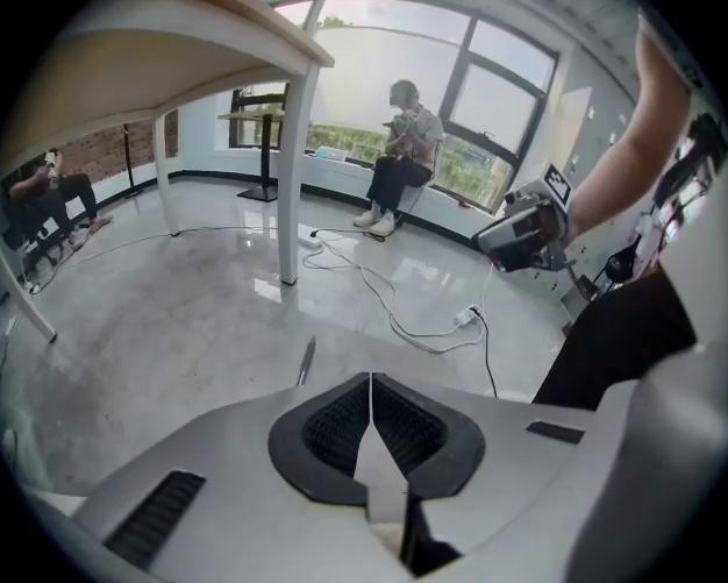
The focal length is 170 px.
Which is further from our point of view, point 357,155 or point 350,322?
point 357,155

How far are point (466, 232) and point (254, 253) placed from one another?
1.80 meters

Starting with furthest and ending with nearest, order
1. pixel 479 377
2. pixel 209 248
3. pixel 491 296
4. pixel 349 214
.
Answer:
pixel 349 214, pixel 491 296, pixel 209 248, pixel 479 377

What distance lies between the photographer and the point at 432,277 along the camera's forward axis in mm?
988

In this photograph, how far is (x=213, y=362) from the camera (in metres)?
0.38

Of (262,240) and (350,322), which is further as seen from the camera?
(262,240)

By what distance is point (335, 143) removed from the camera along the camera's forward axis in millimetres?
1584

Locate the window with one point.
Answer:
(493, 101)

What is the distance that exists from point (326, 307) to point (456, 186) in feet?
6.16

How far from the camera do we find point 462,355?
24.17 inches

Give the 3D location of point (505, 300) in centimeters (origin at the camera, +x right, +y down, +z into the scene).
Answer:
(99.2, 6.7, 103.9)

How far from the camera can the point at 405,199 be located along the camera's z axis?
4.873ft

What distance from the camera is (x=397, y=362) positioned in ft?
1.77

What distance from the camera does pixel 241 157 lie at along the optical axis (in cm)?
154.1

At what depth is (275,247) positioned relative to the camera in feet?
2.74

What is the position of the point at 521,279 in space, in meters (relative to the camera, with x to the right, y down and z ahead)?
(1.416, -0.103, 1.264)

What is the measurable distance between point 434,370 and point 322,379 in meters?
0.36

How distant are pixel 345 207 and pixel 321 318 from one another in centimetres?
132.6
